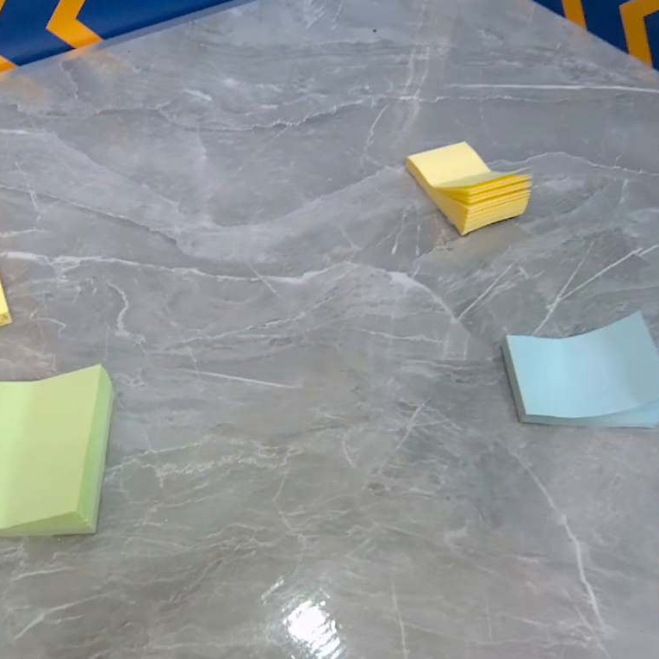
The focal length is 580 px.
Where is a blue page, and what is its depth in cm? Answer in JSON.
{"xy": [594, 379], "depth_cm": 32.5}
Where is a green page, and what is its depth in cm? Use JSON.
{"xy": [20, 473], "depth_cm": 27.3}
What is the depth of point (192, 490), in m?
0.288
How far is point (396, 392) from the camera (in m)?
0.326
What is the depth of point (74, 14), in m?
0.511
